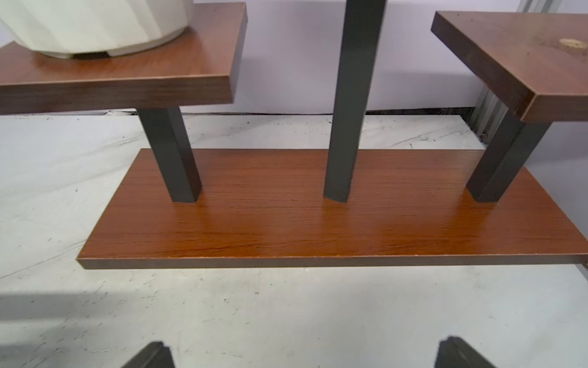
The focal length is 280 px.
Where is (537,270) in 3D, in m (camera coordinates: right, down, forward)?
(0.229, 0.076, 0.257)

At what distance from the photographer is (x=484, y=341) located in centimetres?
21.4

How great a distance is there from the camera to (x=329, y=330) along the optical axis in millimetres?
221

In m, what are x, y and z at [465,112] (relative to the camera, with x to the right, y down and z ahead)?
(0.290, -0.112, 0.474)

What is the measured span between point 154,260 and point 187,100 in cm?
15.3

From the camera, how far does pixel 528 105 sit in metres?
0.154

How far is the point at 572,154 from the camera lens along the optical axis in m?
0.323

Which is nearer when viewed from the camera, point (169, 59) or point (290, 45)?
point (169, 59)

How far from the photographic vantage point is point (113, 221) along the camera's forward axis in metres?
0.279

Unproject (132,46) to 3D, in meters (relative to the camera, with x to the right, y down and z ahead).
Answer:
(-0.095, -0.075, 0.172)

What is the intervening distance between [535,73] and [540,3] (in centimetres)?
29.4

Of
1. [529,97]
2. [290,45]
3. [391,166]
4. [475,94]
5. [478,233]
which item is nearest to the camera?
[529,97]

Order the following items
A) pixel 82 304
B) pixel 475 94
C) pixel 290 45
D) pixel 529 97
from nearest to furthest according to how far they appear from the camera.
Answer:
1. pixel 529 97
2. pixel 82 304
3. pixel 290 45
4. pixel 475 94

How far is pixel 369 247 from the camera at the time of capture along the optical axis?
0.259 meters

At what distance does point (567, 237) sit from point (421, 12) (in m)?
0.297

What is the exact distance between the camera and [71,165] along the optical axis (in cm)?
36.0

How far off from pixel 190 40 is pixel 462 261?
0.917 ft

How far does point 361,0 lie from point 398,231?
186 millimetres

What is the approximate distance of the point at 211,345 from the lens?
214 millimetres

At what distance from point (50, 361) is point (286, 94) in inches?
14.55

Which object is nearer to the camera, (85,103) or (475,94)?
(85,103)

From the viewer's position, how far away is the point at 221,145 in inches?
15.43

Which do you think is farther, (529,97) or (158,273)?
(158,273)
